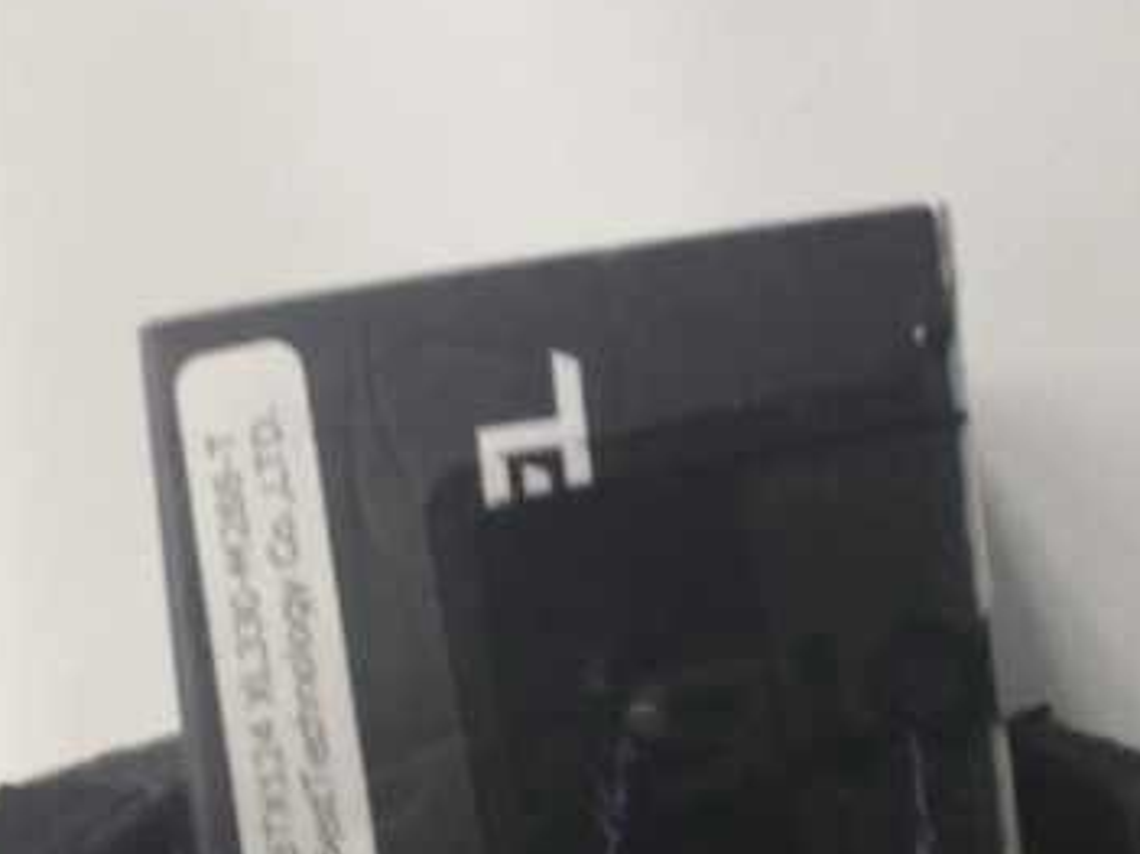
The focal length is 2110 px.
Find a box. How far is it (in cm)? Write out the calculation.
Pixel: (605, 800)
Edges: (198, 822), (996, 713)
Span in pixels = √((996 − 198)² + (822 − 713)²) = 805 px
Real span ≈ 4.9 cm
Depth = focal length × real span ÷ span in pixels = 2110 × 4.9 ÷ 805 = 12.8 cm
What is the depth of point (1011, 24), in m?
0.17
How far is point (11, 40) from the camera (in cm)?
18.6
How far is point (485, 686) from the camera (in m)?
0.13
